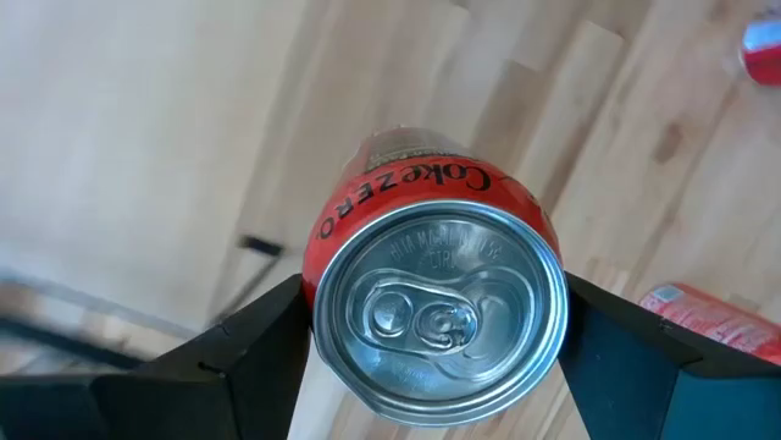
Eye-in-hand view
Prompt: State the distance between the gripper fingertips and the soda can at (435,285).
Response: Close to 1.2 in.

